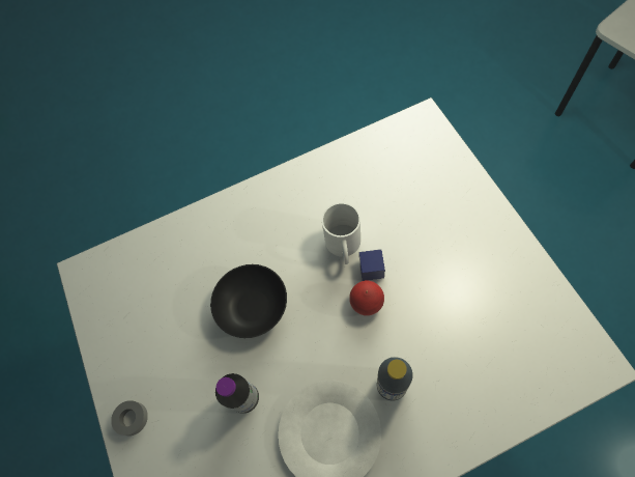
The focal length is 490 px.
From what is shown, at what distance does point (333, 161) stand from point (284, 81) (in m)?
1.377

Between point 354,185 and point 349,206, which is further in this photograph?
point 354,185

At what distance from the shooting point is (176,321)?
1.015 meters

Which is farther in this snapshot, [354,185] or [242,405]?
[354,185]

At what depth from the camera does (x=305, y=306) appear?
100.4 centimetres

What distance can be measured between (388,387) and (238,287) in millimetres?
385

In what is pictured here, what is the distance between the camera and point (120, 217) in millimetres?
2141

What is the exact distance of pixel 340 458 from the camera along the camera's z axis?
87.1 cm

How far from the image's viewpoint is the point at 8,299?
2.020 m

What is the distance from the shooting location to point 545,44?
7.694 ft

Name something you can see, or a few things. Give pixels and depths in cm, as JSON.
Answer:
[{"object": "bottle", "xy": [236, 393], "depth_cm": 82.4}, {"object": "bowl", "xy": [249, 301], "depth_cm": 101.6}, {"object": "mug", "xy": [342, 224], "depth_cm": 107.0}]

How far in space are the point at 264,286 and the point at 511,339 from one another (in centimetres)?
50.1

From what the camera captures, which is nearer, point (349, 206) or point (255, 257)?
point (349, 206)

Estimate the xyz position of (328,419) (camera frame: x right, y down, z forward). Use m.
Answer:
(0.021, 0.335, 0.902)

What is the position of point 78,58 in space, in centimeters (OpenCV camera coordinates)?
(-122.4, -91.8, 257.2)

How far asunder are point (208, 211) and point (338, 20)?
178.7 centimetres

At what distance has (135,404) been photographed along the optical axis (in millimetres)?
931

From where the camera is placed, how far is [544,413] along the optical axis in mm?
876
